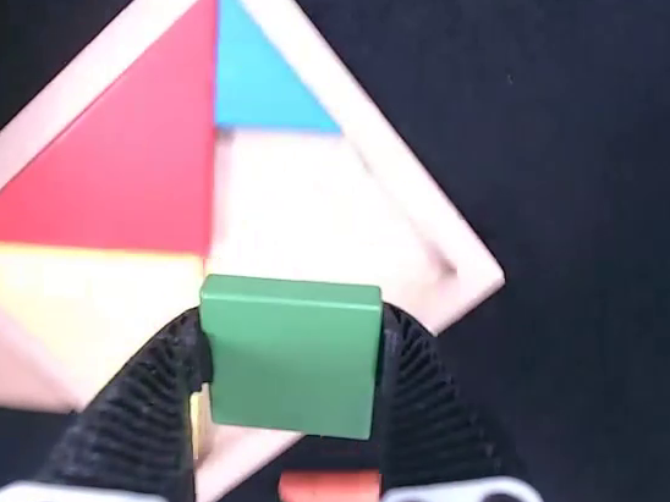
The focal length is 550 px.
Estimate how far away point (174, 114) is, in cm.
15.1
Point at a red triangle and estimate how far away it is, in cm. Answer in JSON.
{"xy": [131, 161], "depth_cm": 15.4}
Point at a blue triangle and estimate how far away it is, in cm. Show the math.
Location: (259, 82)
Edges: (215, 109), (282, 56)
Apparent size = √((282 - 215)² + (109 - 56)²) = 85 px
Physical size ≈ 2.3 cm
Distance = focal length × physical size / apparent size = 550 × 2.3 / 85 = 14.9 cm
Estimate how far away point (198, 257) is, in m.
0.16
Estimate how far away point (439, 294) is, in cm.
17.0
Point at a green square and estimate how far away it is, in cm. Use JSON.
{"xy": [290, 363], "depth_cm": 12.3}
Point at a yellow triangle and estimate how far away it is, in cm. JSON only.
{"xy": [70, 308], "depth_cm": 16.3}
